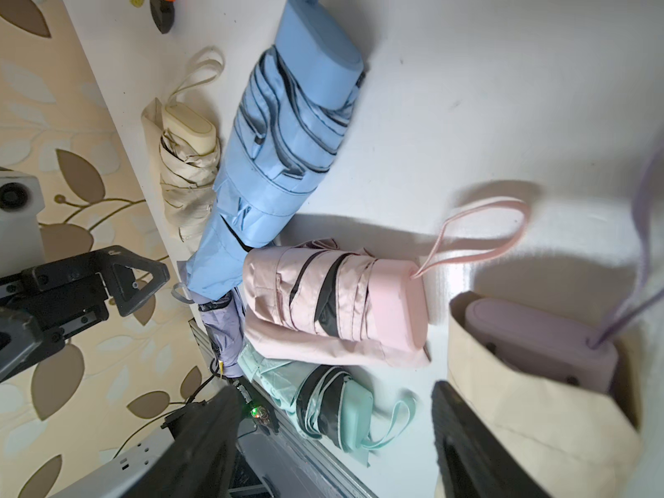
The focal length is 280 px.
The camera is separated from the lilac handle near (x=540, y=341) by 11.0 cm.
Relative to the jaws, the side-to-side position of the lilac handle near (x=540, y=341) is 8.3 cm right.
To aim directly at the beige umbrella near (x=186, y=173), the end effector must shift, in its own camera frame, up.
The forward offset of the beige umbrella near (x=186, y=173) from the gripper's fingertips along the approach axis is 21.5 cm.
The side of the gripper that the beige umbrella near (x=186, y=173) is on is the left.
